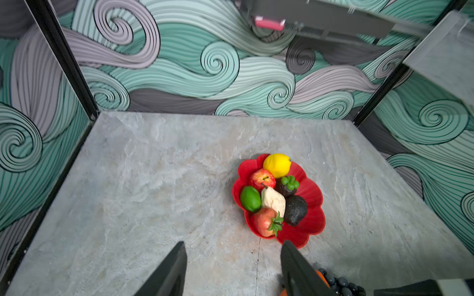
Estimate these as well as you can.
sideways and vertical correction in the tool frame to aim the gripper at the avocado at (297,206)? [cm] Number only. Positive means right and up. [16.6, -21.7]
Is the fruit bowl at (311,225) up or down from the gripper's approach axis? down
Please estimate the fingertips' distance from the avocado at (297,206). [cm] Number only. 37.6
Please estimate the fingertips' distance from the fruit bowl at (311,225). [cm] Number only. 40.3
